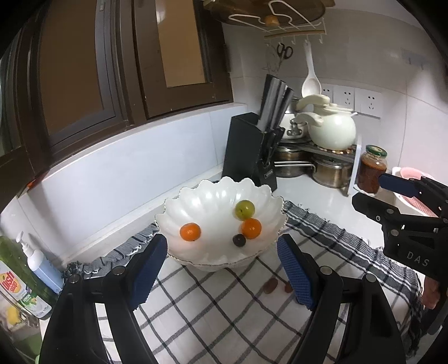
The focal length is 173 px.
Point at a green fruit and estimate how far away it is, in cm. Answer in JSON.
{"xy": [244, 209], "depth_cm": 39.1}
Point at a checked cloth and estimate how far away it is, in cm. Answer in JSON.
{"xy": [224, 308], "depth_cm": 24.0}
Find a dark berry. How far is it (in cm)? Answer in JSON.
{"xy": [238, 240], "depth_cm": 33.8}
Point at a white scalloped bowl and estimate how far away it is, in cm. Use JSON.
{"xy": [213, 193], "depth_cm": 47.5}
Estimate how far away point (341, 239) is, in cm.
31.0
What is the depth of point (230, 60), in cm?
52.2
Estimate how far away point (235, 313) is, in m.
0.23
